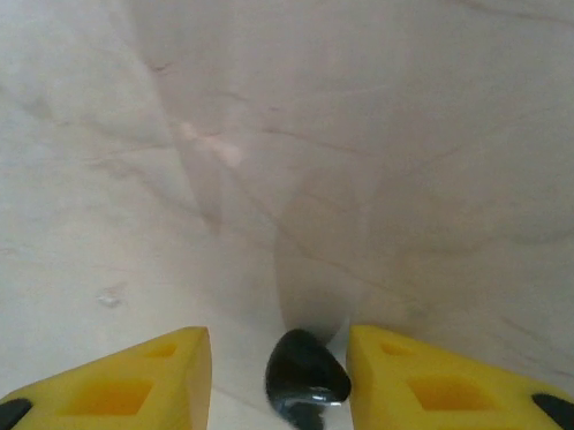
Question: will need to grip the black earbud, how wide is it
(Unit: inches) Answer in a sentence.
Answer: The width across the black earbud works out to 0.6 inches.

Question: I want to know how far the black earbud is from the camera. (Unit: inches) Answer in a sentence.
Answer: From where the picture was taken, the black earbud is about 3.4 inches away.

